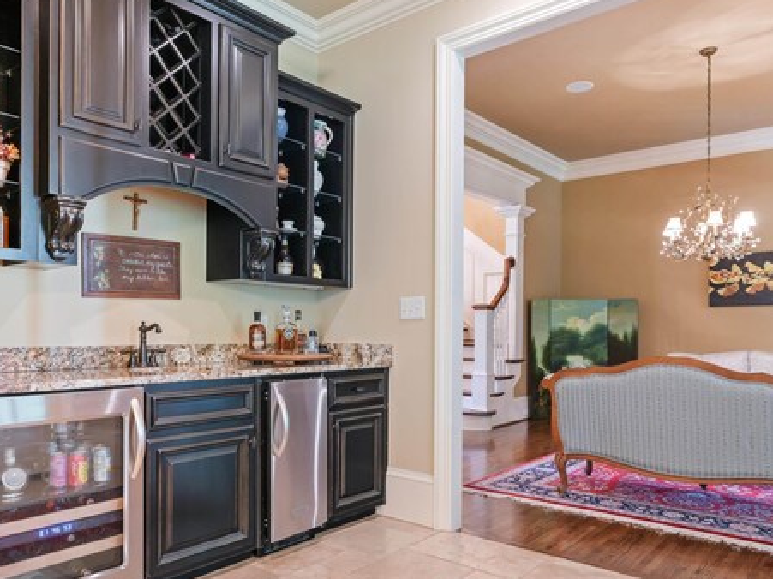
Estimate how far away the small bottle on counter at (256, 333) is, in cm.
338.3
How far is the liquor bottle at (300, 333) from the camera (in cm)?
371.9
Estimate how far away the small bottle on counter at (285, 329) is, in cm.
347.6
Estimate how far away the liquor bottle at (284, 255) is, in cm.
344.8
